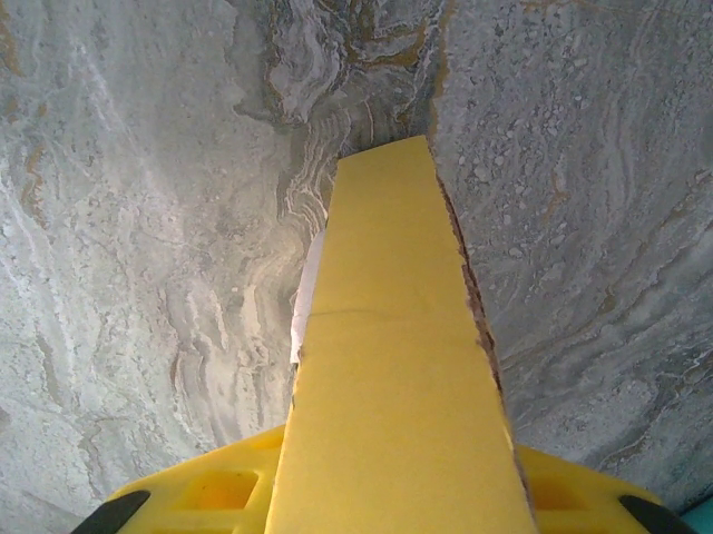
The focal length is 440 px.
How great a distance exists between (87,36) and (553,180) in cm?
16.0

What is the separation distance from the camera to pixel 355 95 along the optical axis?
5.56 inches

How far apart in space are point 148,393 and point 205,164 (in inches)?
4.94

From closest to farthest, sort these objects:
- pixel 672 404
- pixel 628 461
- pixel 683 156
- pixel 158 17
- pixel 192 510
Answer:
pixel 192 510, pixel 158 17, pixel 683 156, pixel 672 404, pixel 628 461

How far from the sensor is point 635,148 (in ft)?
0.506

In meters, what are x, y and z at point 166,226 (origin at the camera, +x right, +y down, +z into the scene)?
(-0.074, -0.016, 0.164)

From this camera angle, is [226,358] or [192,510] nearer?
[192,510]

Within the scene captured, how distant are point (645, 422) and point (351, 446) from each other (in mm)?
247

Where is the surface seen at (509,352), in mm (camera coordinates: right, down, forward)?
(70, 40, 206)

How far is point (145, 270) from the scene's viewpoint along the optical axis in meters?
0.175

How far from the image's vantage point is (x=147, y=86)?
5.40 inches

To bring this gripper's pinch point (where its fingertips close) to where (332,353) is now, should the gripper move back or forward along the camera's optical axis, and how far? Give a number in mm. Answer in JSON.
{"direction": "back", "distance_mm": 18}

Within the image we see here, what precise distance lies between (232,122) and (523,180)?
10.4 centimetres

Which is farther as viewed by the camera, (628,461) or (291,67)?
(628,461)

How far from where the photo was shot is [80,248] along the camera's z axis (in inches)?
6.62

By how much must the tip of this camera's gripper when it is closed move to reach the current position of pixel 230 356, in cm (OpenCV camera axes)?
(-6.2, 0.6, 10.9)

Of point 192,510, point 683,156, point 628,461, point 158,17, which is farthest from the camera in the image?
point 628,461

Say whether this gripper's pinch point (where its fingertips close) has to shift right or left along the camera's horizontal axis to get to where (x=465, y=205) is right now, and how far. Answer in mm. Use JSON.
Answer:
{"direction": "right", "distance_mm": 37}

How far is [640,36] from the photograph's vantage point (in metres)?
0.135

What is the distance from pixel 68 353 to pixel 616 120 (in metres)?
0.243

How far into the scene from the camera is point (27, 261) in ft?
0.559

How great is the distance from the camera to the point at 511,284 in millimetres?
185

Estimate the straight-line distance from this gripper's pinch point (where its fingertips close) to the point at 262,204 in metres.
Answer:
0.097

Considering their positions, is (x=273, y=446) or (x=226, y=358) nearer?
(x=273, y=446)

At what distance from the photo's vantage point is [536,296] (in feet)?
0.621

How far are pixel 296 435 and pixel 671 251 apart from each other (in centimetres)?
18.2

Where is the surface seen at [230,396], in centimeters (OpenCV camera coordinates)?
(-6.5, 6.4, 21.6)
